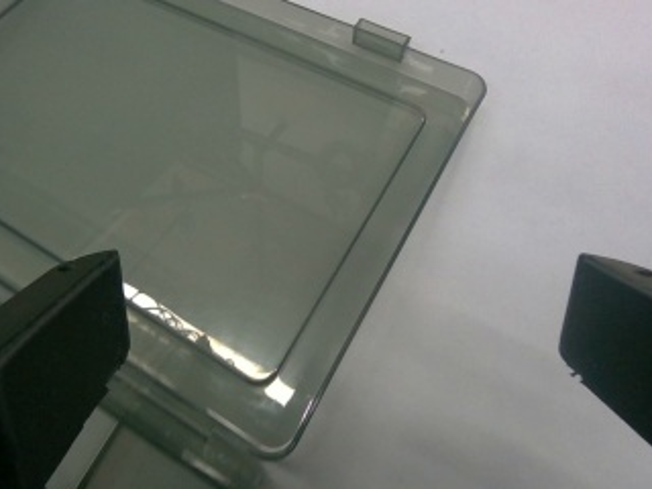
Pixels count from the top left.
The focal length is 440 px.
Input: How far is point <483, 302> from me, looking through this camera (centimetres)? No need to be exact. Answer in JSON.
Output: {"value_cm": 14}
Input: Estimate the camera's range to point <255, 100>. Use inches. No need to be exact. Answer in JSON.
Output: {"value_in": 7}
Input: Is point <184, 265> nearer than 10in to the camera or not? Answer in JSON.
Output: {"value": true}
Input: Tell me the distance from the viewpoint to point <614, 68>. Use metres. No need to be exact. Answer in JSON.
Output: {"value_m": 0.16}
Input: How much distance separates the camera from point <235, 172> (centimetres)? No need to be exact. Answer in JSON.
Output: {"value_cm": 16}
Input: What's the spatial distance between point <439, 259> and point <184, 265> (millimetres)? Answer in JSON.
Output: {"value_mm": 85}
